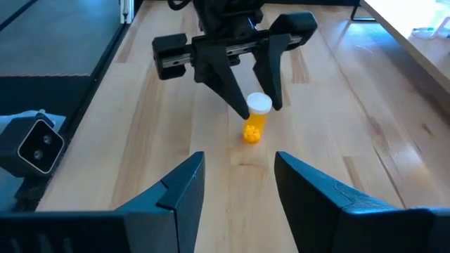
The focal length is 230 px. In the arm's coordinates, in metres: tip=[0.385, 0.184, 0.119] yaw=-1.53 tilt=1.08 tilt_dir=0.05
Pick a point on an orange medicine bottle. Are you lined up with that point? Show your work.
Orange medicine bottle: pixel (258, 99)
Going straight down, the gripper lands at: (237, 241)
Error right in the picture ≈ 0.023 m
Error up in the picture ≈ 0.119 m
Picture right, in the arm's axes = (cos(yaw), sin(yaw)) = (cos(-1.53), sin(-1.53)) = (0.041, -0.999)
Picture up, in the arm's axes = (-sin(yaw), cos(yaw)) = (0.999, 0.041)
Move = error right × picture right + error up × picture up = 0.023 × (0.041, -0.999) + 0.119 × (0.999, 0.041) = (0.120, -0.018) m
New position = tip + move = (0.385, 0.184) + (0.120, -0.018) = (0.505, 0.166) m
Length of the move = √(0.120² + (-0.018)²) = 0.121 m
Lined up (within 0.02 m)? 0.121 ≥ 0.02, so no
